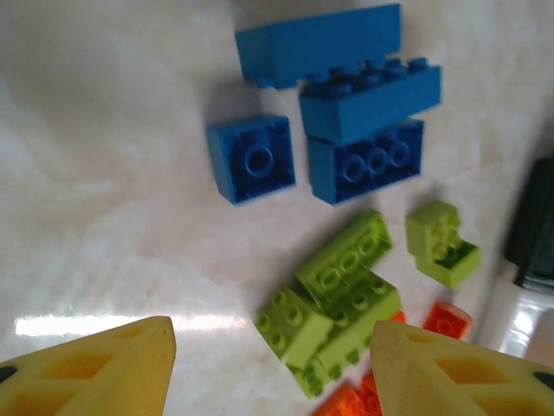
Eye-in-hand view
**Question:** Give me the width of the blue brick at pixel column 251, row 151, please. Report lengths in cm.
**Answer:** 3 cm

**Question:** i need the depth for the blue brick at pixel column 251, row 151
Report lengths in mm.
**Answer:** 141 mm

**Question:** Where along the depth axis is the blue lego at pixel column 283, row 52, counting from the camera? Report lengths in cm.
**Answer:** 12 cm

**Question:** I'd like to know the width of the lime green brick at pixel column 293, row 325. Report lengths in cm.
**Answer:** 4 cm

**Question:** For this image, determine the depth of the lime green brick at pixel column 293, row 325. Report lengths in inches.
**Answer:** 7 in

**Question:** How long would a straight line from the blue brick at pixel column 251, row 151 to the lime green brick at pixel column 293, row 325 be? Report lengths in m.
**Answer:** 0.10 m

